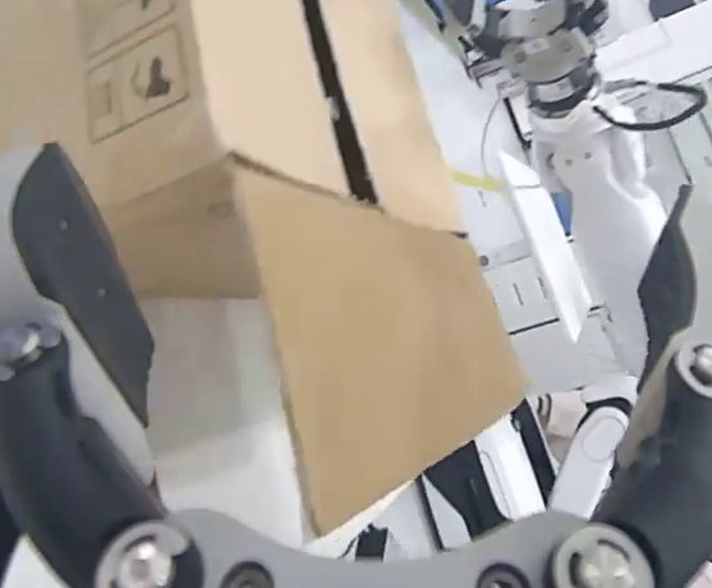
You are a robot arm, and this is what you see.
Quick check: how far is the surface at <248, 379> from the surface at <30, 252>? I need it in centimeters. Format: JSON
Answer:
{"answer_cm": 37.7}
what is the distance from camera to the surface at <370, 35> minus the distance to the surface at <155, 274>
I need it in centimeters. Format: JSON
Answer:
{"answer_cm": 11.9}
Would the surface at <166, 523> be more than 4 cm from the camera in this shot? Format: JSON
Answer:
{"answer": true}
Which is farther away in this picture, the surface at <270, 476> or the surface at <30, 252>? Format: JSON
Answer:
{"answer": "surface at <270, 476>"}
